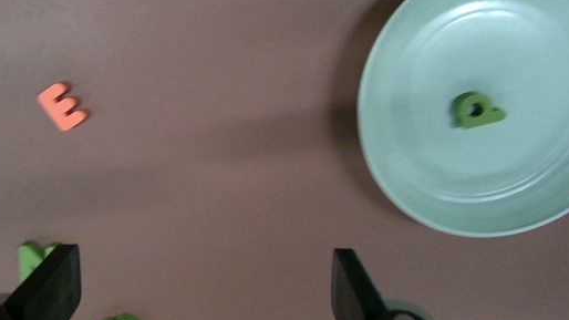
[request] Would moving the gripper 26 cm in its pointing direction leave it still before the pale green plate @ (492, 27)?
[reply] No
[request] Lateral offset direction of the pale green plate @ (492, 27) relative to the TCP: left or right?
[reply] right
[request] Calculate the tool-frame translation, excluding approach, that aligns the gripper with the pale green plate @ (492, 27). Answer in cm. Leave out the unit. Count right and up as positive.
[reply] (19.0, 10.6)
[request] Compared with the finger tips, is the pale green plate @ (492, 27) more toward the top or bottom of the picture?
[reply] Top
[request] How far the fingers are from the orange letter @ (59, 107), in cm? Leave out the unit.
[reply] 18.7
